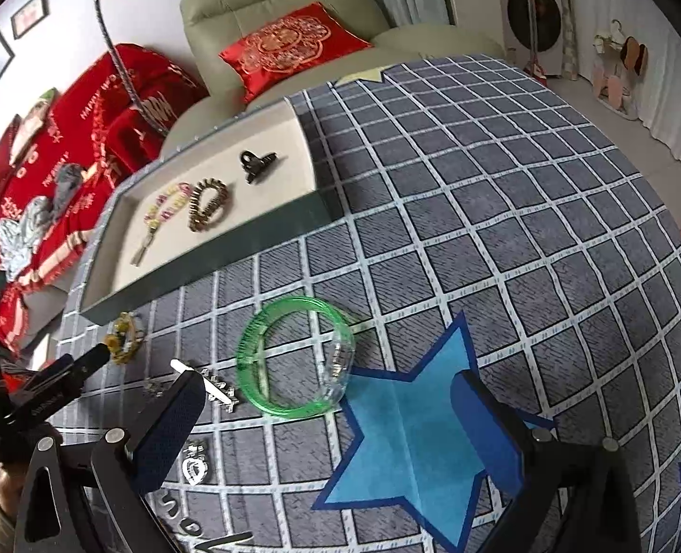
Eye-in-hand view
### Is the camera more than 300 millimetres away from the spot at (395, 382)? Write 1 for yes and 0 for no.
0

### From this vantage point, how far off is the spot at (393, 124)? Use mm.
Looks like 271 millimetres.

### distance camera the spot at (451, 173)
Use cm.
Its depth is about 21.5 centimetres.

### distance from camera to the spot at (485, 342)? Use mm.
It's about 146 millimetres away.

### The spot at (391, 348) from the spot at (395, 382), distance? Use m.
About 0.020 metres, straight-line.

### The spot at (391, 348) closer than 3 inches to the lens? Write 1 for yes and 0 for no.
0

